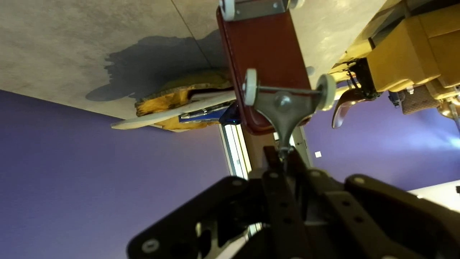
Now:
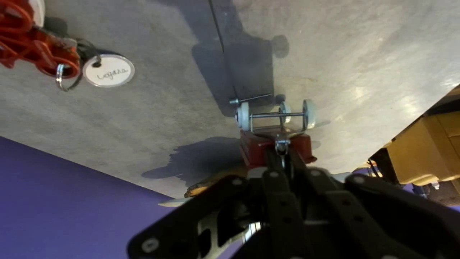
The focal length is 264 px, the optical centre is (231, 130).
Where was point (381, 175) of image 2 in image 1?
[360, 86]
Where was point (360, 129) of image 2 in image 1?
[326, 15]
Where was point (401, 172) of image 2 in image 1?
[379, 80]
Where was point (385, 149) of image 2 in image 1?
[365, 58]
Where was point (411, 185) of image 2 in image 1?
[387, 92]
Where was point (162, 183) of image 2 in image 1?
[117, 106]
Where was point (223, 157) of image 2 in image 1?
[173, 67]
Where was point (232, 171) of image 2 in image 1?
[183, 81]
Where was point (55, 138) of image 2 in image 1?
out of view
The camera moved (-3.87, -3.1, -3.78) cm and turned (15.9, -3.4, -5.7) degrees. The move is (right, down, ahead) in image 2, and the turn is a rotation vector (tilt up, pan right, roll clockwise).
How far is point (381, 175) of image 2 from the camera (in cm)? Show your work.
In image 1: (360, 86)
Lens distortion: small
Without the rotation = (360, 86) rotated by (-15.9, 3.4, 5.7) degrees = (380, 174)
Shift in x = 380 - 381 = -1 px, too small to triangulate
Estimated depth: about 308.8 cm
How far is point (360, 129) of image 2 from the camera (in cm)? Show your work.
In image 1: (326, 15)
Lens distortion: small
Without the rotation = (326, 15) rotated by (-15.9, 3.4, 5.7) degrees = (344, 103)
Shift in y = 103 - 129 = -26 px
Pixels from centre = 103 - 130 = -27 px
Depth = (focal length * move down - pixels from centre * move ahead) / shift = (264 * (-3.1) - (-27) * (-3.78)) / (-26) = (-818.4 - 102.06) / (-26) = -920.46 / (-26) = 35.4 cm
